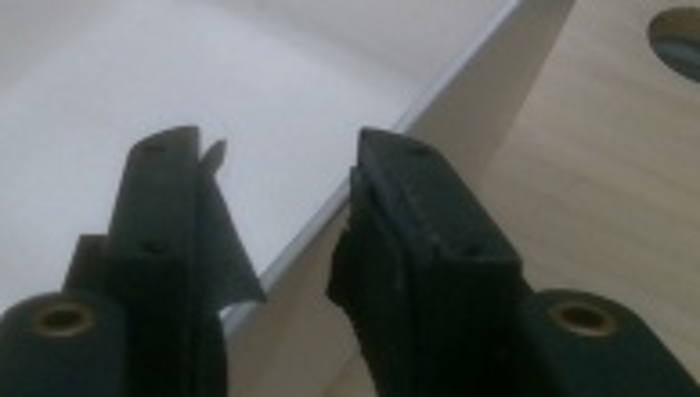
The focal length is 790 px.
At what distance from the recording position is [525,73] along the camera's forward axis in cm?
22.5

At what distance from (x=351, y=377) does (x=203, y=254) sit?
0.174m

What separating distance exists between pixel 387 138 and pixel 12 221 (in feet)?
0.654

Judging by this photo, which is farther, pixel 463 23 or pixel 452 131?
pixel 463 23

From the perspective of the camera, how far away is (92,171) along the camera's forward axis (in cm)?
27.4

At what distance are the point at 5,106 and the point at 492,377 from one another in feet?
0.835

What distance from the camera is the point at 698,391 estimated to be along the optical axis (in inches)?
2.62

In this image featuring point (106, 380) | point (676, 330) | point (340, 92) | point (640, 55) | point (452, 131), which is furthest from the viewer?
point (640, 55)

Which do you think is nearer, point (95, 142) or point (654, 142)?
point (95, 142)

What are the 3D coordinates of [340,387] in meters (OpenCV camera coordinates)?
(-0.004, 0.058, 0.248)

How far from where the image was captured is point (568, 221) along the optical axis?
0.977ft

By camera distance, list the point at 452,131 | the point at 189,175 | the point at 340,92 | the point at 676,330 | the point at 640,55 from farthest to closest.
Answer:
the point at 640,55 → the point at 340,92 → the point at 676,330 → the point at 452,131 → the point at 189,175

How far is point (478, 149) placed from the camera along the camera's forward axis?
23.2 centimetres

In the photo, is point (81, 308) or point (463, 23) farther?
point (463, 23)

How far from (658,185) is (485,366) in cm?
25.5

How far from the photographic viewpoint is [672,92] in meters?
0.341

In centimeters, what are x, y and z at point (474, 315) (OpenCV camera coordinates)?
(1.1, 1.1, 7.8)

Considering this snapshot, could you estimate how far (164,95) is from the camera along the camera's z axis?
11.71 inches

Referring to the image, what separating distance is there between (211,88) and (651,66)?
0.183 meters

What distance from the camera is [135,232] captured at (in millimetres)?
77

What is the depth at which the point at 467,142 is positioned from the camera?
0.201m

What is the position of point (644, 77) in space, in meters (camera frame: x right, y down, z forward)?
(0.118, -0.050, 0.345)
